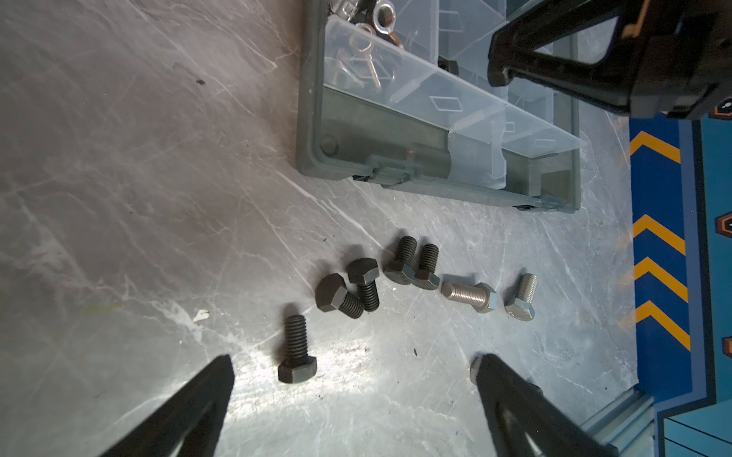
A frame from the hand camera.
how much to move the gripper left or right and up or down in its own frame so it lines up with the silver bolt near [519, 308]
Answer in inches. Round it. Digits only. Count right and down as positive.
+7, +4

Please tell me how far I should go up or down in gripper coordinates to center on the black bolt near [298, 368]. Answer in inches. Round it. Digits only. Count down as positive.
+2

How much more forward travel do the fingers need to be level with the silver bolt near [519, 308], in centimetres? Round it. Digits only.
14

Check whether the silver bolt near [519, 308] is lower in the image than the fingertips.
no

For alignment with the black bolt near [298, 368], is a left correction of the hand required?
yes

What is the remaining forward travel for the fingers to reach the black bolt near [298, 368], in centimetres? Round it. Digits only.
4

